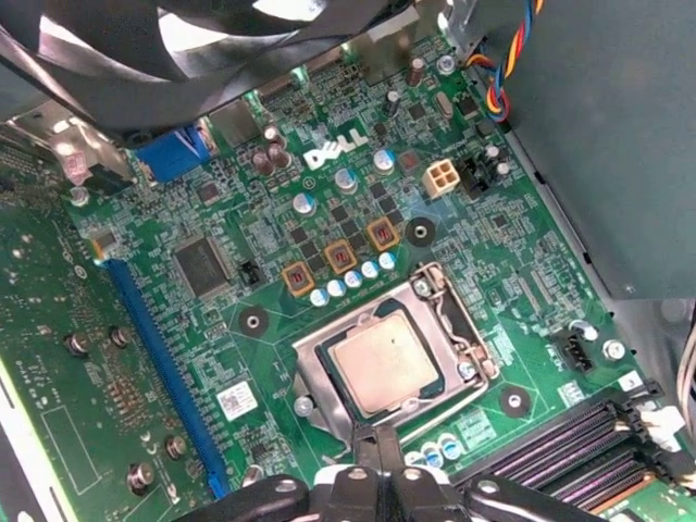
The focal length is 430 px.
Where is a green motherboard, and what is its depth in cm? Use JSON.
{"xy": [326, 251], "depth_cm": 16.5}
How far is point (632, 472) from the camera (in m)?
0.157
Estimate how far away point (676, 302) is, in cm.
18.0
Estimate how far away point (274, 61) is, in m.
0.125
